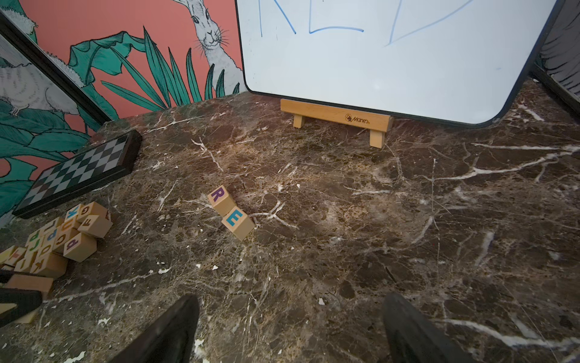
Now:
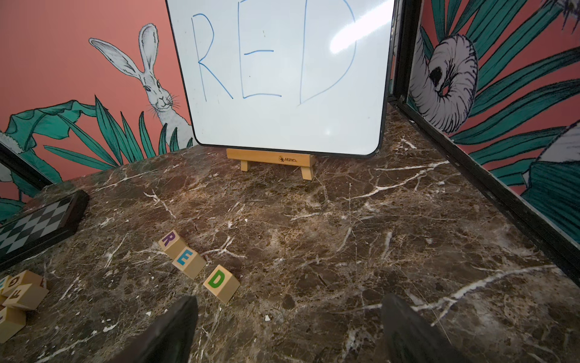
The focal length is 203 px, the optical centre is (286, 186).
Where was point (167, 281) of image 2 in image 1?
[215, 236]
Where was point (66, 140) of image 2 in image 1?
[119, 76]
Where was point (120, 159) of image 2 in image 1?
[169, 101]
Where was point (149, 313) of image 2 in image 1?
[198, 265]
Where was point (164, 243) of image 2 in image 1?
[213, 198]
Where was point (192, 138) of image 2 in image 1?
[240, 83]
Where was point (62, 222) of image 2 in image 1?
[120, 160]
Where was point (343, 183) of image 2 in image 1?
[424, 158]
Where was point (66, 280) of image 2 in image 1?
[126, 216]
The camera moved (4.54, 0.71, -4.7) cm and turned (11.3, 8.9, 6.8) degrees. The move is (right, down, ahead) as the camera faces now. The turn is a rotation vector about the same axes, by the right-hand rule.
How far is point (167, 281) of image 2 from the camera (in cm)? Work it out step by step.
Same point in image 1: (215, 236)
Lens distortion: small, but non-square pixels can throw off triangulation
Depth by eye ≈ 32.1 cm
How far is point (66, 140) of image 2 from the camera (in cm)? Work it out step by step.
Same point in image 1: (119, 76)
Lens distortion: small, but non-square pixels can throw off triangulation
Depth by eye ≈ 62.8 cm
